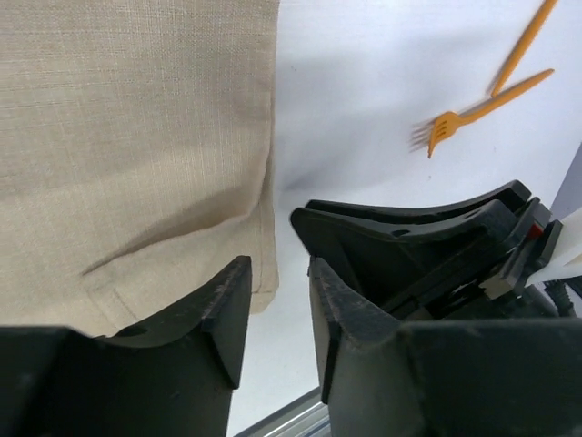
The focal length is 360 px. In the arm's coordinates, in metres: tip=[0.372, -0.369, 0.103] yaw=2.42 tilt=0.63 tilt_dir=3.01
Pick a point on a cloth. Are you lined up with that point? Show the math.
Cloth: at (136, 137)
Going straight down, the gripper lands at: (210, 187)
Error right in the picture ≈ -0.034 m
Error up in the picture ≈ 0.037 m
Picture right, in the arm's axes = (cos(yaw), sin(yaw)) = (cos(2.42), sin(2.42)) = (-0.751, 0.661)
Picture up, in the arm's axes = (-sin(yaw), cos(yaw)) = (-0.661, -0.751)
Move = error right × picture right + error up × picture up = -0.034 × (-0.751, 0.661) + 0.037 × (-0.661, -0.751) = (0.001, -0.050) m
New position = tip + move = (0.372, -0.369) + (0.001, -0.050) = (0.373, -0.419) m
Length of the move = √(0.001² + (-0.050)²) = 0.050 m
Lined up (within 0.02 m)? 0.050 ≥ 0.02, so no
